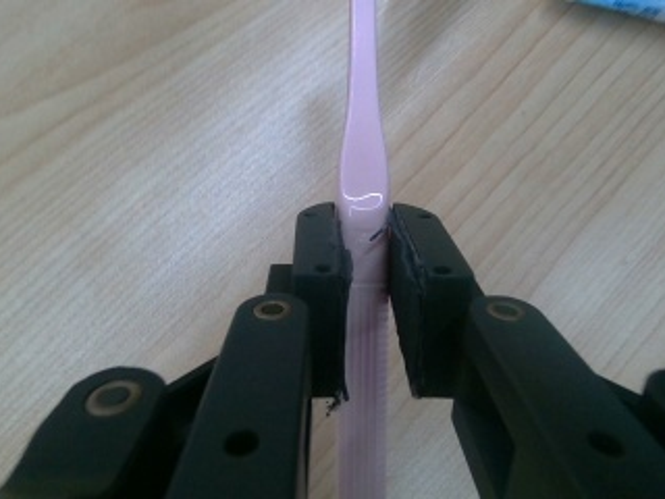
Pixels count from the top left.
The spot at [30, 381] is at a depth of 6.0 inches.
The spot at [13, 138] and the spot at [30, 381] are 3.3 inches apart.
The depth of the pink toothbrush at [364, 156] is 4.1 inches.
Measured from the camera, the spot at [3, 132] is 6.1 inches away.
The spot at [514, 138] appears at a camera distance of 7.0 inches.
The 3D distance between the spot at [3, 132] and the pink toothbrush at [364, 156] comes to 5.3 inches.
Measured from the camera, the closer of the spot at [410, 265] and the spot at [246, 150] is the spot at [410, 265].
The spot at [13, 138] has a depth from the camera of 6.1 inches.
